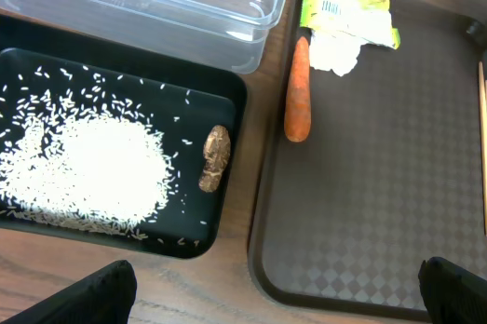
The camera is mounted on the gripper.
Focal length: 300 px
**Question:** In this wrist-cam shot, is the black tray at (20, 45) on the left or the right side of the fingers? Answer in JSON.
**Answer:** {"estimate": "left"}

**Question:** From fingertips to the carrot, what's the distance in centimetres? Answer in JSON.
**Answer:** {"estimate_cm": 25}

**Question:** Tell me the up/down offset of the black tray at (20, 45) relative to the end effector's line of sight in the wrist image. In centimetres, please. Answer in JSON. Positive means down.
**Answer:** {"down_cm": -5}

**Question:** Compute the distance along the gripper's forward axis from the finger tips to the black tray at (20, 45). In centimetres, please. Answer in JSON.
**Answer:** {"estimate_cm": 27}

